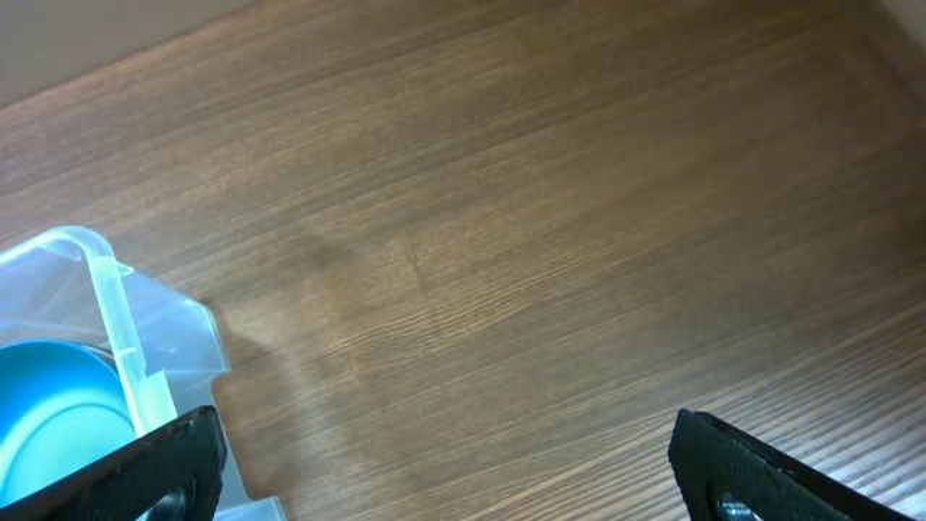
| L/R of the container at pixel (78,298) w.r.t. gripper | Left. |
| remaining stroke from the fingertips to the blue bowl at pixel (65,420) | 18.5 centimetres. |
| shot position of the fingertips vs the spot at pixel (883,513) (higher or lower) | Higher. |
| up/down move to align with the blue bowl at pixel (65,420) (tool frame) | 17.6 centimetres down. |
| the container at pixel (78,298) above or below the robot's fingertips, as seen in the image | Above. |
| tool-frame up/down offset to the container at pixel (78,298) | 8.3 centimetres down. |
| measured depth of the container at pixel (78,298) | 31.1 centimetres. |
